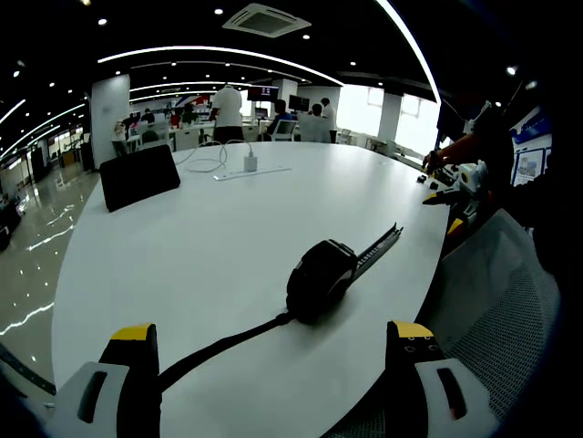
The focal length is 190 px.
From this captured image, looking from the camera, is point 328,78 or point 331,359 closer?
point 331,359

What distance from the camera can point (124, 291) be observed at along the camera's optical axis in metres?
0.200

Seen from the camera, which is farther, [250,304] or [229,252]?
[229,252]

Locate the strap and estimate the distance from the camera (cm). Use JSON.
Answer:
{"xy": [219, 347], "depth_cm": 17.3}

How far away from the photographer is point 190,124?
2.989 metres

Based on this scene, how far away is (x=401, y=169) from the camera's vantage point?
1.204m

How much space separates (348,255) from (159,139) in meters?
3.154

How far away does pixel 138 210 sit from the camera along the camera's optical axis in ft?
1.241

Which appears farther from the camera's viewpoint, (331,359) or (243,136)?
(243,136)

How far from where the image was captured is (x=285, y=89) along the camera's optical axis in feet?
16.721

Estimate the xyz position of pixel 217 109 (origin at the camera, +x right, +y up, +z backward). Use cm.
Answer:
(-104.8, 203.1, -264.8)

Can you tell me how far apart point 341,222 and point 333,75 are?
6.050m

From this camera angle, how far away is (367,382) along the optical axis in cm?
14.4

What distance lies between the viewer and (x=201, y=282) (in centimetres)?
24.3

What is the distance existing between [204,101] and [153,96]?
2.064 metres

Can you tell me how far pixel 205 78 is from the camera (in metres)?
4.771

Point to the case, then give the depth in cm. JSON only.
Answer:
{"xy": [319, 275], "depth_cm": 18.1}

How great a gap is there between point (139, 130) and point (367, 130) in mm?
5307

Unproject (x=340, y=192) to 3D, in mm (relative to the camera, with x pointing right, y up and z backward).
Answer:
(182, 116, -563)
